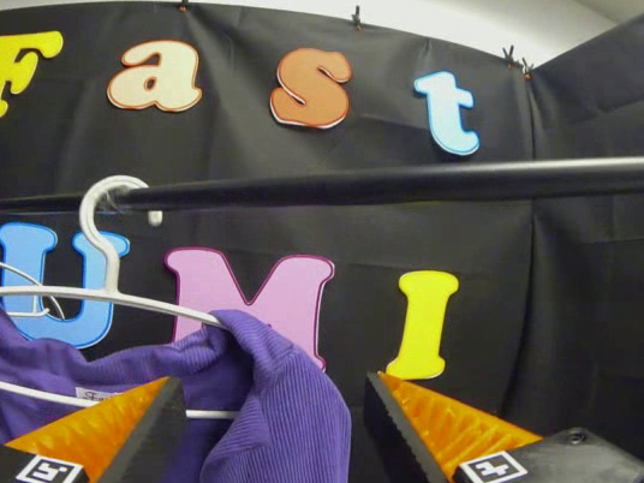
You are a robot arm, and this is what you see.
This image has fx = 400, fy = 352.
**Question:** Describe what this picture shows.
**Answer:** A gripper with orange pads faces a purple ribbed garment on a white hanger hung from a black rod, with colourful cut-out letters on a black sheet behind it.

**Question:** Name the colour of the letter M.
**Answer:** Pinkish purple

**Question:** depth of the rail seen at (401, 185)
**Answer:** 16.0 centimetres

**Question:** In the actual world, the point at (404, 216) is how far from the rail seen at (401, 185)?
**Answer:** 76.5 centimetres

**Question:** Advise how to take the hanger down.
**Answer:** Lift its hook up and off the rod.

